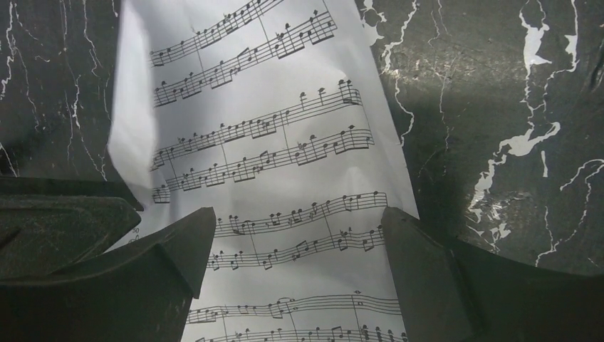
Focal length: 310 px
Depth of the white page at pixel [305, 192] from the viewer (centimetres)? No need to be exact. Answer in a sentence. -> From the viewpoint of this photo, the white page is 16 cm away.
